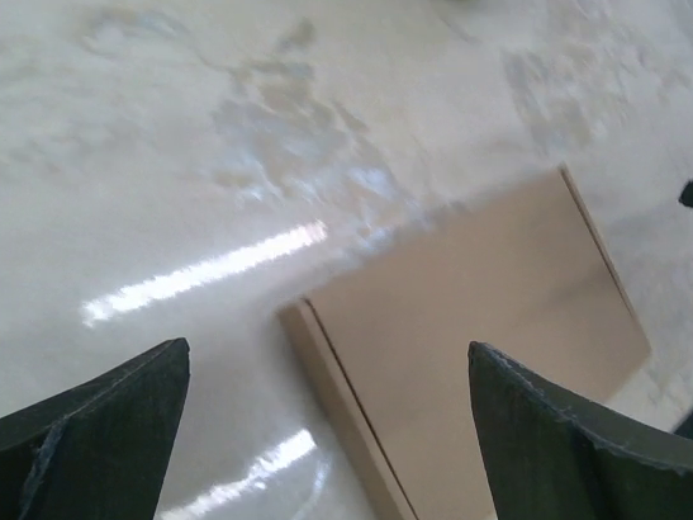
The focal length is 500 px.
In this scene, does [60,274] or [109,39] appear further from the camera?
[109,39]

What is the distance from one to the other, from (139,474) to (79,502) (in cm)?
2.6

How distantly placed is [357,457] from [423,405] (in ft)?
0.125

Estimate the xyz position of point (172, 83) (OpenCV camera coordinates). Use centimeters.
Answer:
(-8.3, -8.4, 23.8)

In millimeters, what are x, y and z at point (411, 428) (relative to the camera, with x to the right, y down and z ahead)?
(29, 75, 219)

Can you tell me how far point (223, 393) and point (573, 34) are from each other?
38.5 centimetres

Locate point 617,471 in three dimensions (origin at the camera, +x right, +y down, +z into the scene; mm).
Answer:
(37, 29, 65)

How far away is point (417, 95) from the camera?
1.006 ft

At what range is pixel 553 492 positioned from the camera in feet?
0.281

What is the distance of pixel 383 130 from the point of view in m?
0.288

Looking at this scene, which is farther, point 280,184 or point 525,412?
point 280,184

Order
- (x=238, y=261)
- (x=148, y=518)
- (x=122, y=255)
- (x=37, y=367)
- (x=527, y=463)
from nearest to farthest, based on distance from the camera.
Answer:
1. (x=527, y=463)
2. (x=148, y=518)
3. (x=37, y=367)
4. (x=122, y=255)
5. (x=238, y=261)

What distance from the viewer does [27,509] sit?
0.242 feet

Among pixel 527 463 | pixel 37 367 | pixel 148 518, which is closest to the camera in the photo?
pixel 527 463

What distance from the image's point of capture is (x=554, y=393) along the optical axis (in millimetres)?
100

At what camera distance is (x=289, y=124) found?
0.261 m

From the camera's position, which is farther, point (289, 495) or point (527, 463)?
point (289, 495)

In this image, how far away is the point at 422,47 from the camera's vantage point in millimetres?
318

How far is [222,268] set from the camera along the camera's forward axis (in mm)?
228

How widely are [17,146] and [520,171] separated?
0.284 m

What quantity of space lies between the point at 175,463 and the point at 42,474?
13.5cm

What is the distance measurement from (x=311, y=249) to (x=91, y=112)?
0.116 meters

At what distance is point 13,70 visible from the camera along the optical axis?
208 millimetres
